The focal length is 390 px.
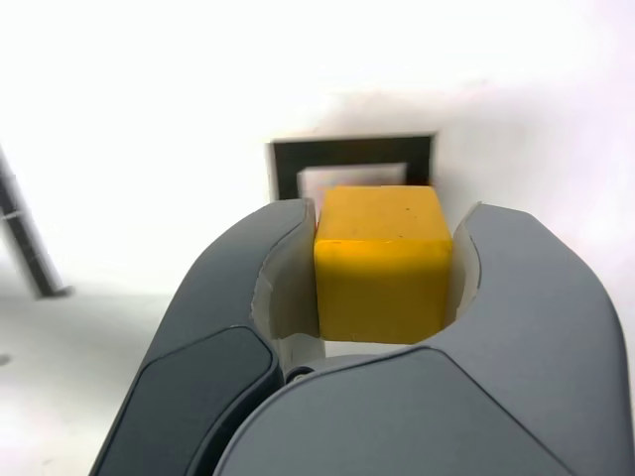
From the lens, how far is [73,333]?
30.5 centimetres

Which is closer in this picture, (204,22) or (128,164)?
(204,22)

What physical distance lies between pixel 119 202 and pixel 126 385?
17.2 centimetres

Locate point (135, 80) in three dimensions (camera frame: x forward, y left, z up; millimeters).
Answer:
(216, 101, 89)

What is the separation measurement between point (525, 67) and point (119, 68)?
0.727ft

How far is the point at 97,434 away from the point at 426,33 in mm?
424

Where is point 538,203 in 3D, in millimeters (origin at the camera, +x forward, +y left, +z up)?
(240, -140, 22)

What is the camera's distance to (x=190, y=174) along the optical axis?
0.240 meters

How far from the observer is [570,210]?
9.51 inches

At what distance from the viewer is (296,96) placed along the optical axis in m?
0.217

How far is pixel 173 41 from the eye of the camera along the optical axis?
20.6 cm

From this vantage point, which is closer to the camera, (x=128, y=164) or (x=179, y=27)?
(x=179, y=27)

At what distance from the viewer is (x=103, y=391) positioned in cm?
33.4

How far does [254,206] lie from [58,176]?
0.126m

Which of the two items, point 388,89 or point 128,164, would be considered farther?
point 128,164

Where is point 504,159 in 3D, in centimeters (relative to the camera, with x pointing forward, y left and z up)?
(22.8, -11.3, 4.7)

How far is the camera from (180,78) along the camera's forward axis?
0.215m

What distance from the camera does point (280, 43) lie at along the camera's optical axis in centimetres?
20.4

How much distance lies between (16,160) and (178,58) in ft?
0.415

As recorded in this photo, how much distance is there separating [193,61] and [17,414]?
14.13 inches

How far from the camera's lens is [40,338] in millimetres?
308
